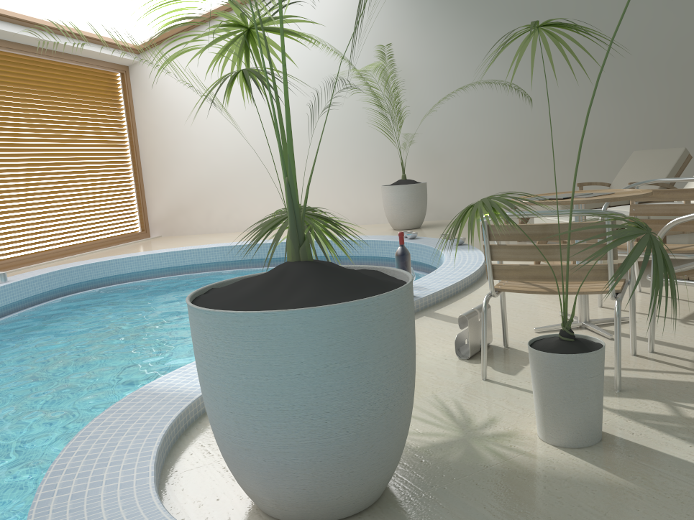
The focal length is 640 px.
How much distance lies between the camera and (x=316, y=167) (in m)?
10.4

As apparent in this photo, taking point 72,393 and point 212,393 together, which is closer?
point 212,393

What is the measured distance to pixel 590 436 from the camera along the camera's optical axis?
6.87 feet

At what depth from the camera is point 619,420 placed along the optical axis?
2280 millimetres

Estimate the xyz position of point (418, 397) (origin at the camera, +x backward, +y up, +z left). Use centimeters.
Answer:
(-266, -57, -30)

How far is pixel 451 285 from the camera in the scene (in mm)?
4515

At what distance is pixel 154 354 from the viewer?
15.2ft

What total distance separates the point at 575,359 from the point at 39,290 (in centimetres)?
645

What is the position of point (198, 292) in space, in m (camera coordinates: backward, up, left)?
(-1.93, -0.10, 0.45)

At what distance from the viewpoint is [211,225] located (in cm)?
1110

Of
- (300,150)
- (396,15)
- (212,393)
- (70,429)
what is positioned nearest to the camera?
(212,393)

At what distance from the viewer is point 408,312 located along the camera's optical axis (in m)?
1.76

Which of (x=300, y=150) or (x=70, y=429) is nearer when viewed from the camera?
(x=70, y=429)

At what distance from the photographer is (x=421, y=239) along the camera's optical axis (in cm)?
721

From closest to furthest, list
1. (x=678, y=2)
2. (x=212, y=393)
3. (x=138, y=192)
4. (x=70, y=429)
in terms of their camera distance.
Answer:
(x=212, y=393) < (x=70, y=429) < (x=678, y=2) < (x=138, y=192)

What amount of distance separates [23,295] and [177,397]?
16.1 feet

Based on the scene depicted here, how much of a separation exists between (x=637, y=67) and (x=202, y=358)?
9003 mm

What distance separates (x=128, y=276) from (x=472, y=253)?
4559 mm

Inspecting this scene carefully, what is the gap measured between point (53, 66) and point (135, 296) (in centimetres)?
469

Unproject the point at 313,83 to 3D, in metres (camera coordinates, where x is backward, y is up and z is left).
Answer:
(-10.21, 2.83, 0.53)

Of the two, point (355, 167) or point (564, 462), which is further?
point (355, 167)

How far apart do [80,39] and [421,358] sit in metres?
8.54

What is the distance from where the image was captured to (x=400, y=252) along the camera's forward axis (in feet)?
13.7
